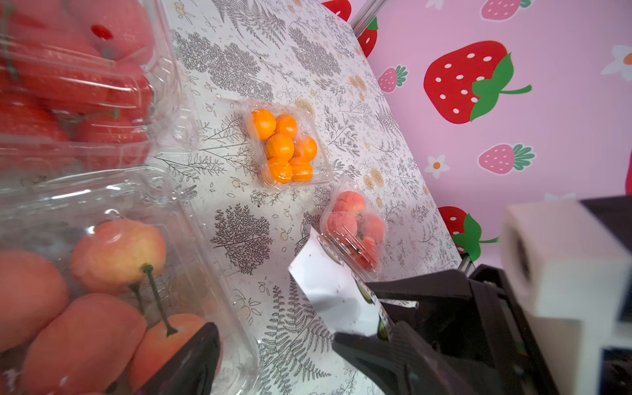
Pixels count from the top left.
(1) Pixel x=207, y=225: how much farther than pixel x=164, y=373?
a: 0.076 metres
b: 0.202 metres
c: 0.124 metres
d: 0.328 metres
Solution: c
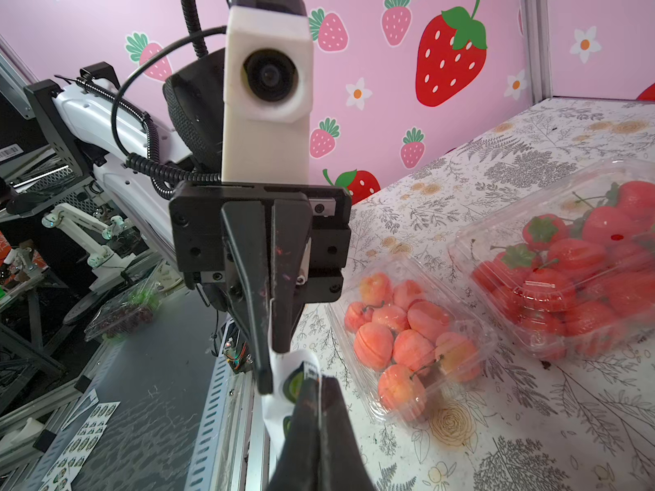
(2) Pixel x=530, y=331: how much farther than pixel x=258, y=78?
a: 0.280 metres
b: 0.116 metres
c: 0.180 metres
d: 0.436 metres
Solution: b
